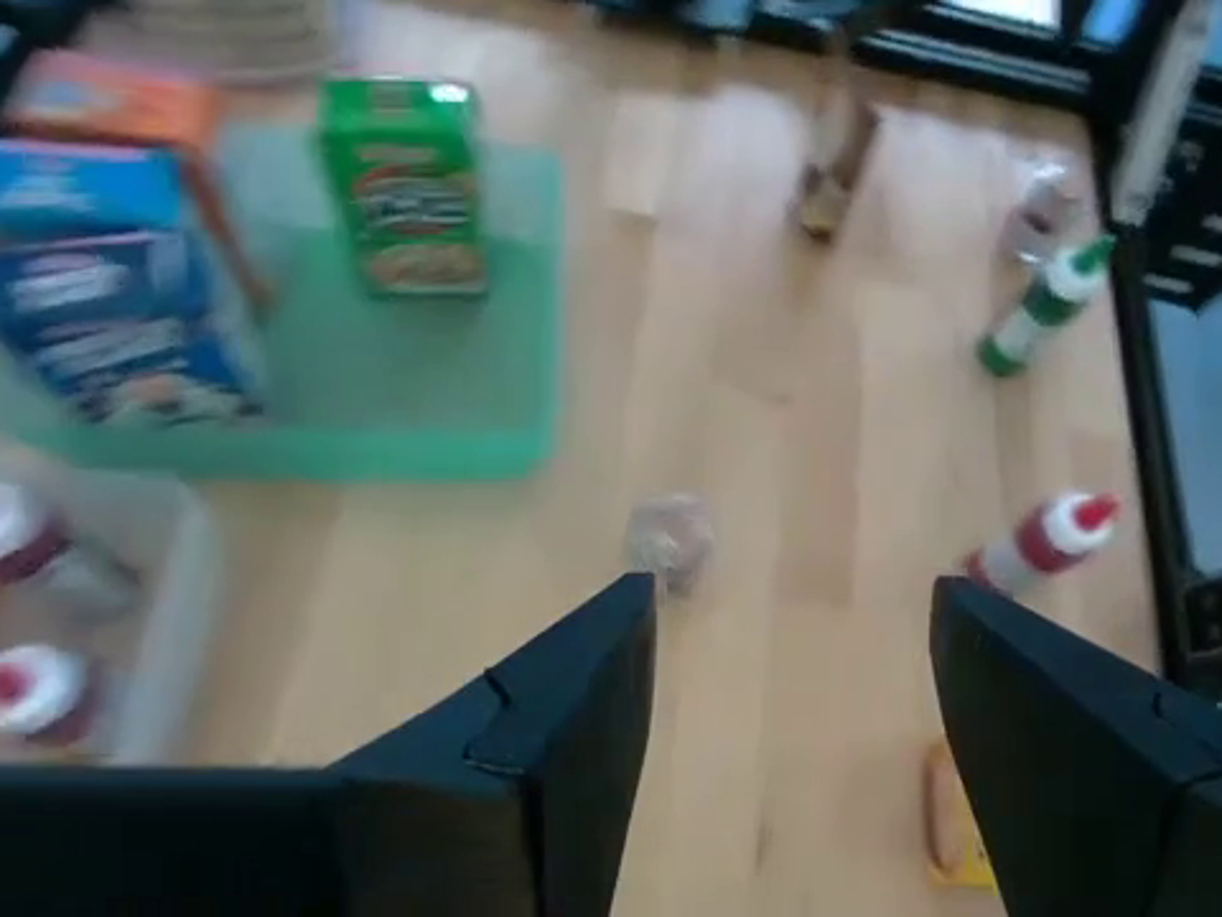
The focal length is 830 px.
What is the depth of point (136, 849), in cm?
3.6
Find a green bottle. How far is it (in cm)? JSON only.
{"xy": [1067, 284], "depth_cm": 46.4}
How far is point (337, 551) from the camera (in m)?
0.420
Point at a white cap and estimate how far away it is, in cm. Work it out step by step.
Location: (49, 671)
Opposite edges: (24, 645), (24, 734)
Size in the image = 734 - 645 = 89 px
Physical size ≈ 3.1 cm
Distance = focal length * physical size / size in the image = 830 * 3.1 / 89 = 28.9 cm
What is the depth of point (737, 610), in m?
0.446
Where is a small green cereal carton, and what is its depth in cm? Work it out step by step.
Location: (398, 126)
Opposite edges: (331, 189), (479, 183)
Size in the image = sqrt((479 - 331)^2 + (189 - 183)^2) = 148 px
Physical size ≈ 7.2 cm
Distance = focal length * physical size / size in the image = 830 * 7.2 / 148 = 40.4 cm
